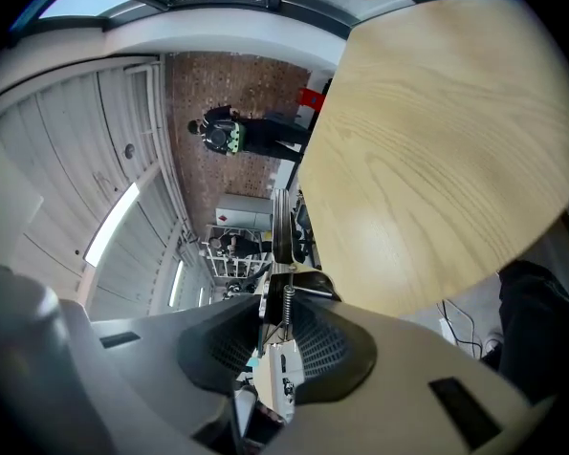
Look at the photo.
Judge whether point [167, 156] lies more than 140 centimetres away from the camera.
Yes.
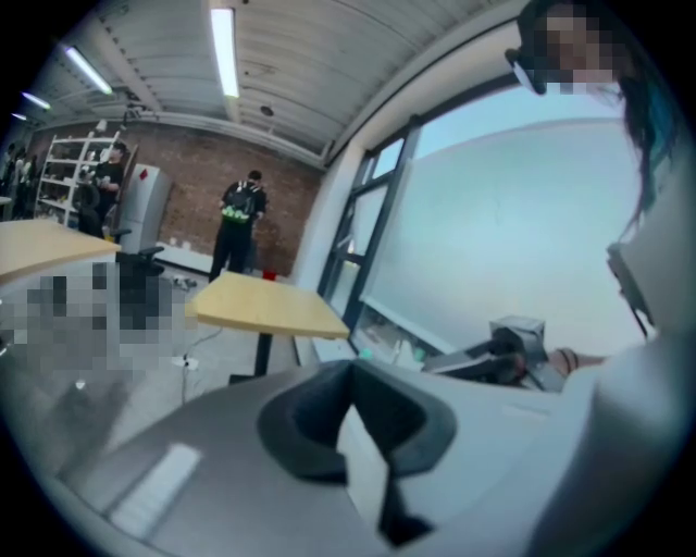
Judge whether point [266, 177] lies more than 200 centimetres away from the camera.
Yes.
